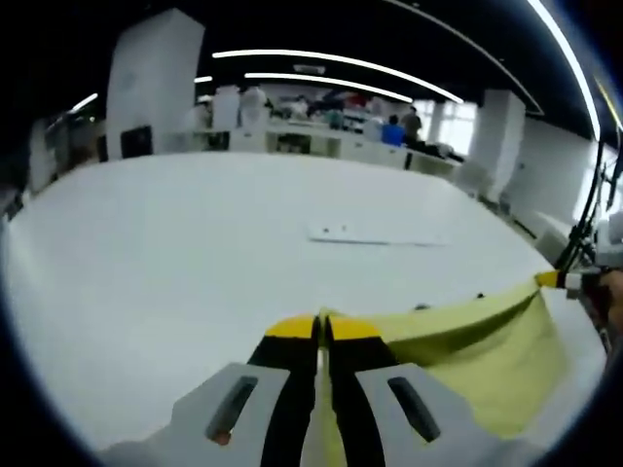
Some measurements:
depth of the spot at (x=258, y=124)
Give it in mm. 1861mm
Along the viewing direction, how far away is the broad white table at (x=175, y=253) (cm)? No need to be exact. 23cm
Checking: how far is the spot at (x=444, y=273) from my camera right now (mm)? 271mm
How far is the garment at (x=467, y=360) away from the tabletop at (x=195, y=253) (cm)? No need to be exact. 34cm
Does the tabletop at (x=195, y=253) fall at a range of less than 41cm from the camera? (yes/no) yes
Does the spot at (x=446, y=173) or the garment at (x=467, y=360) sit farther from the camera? the spot at (x=446, y=173)
